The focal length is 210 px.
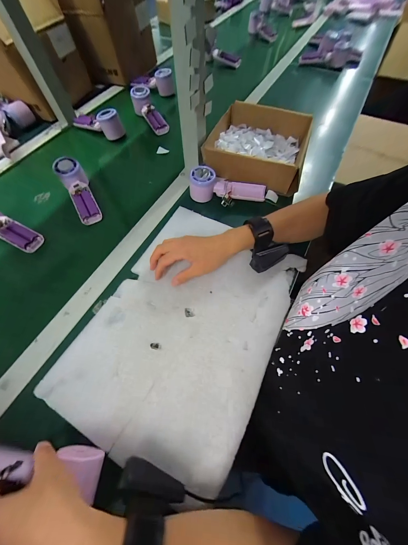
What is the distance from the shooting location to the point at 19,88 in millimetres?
554

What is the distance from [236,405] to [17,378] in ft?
1.07

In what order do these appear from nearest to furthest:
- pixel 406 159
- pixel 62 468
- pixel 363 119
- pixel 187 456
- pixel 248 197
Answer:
pixel 62 468, pixel 187 456, pixel 248 197, pixel 363 119, pixel 406 159

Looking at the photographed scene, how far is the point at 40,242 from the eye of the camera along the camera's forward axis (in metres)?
0.44

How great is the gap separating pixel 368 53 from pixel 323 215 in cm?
113.1

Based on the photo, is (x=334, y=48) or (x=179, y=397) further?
(x=334, y=48)

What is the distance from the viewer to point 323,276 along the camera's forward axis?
0.27 meters

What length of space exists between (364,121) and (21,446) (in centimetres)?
110.4

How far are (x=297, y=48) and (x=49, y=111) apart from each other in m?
1.04

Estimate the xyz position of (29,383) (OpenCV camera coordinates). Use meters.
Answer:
(-0.253, 0.161, 0.308)

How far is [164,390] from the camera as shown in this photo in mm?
302

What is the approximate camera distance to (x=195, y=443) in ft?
0.92

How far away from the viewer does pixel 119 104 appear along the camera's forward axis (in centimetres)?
66.5

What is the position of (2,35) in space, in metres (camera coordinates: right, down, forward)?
(-0.445, -0.522, 0.467)

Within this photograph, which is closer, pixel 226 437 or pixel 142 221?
pixel 226 437

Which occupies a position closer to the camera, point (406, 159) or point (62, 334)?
point (62, 334)

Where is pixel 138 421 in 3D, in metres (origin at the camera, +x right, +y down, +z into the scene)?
(-0.088, 0.200, 0.285)

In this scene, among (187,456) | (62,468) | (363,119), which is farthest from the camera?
(363,119)

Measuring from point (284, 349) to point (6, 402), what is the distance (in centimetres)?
39.6

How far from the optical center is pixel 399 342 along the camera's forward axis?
16.1 cm

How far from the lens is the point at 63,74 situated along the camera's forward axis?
0.63 metres

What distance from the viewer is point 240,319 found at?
348 millimetres

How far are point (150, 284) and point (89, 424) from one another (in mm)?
212
